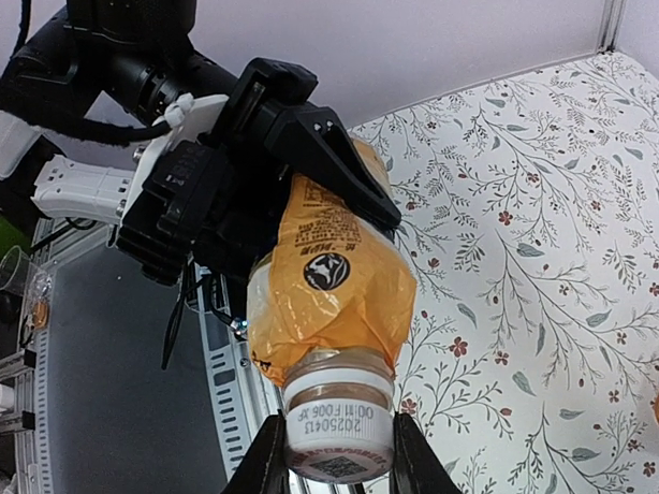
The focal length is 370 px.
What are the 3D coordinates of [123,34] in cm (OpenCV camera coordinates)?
(-10.6, -10.8, 14.5)

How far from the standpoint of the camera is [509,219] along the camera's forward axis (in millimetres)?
391

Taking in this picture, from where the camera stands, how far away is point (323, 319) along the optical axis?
3.73 inches

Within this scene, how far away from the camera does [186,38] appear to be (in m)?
0.17

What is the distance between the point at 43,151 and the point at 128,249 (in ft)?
1.21

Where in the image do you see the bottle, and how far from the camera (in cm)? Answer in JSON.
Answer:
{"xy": [333, 277], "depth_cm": 10.0}

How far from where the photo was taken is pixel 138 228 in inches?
3.91

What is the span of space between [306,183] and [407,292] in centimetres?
7.6

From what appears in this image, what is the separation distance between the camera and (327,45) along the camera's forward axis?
0.46m

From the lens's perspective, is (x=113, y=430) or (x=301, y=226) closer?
(x=301, y=226)

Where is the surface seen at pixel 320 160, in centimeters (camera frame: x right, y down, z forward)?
(-0.4, -3.8, 15.9)

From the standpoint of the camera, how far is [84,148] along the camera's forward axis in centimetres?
48.8

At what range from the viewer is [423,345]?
13.88 inches

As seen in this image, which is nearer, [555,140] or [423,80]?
[555,140]

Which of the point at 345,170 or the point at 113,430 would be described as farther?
the point at 113,430

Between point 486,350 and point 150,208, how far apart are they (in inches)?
13.08

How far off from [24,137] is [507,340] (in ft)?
1.61

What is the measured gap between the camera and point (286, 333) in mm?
99
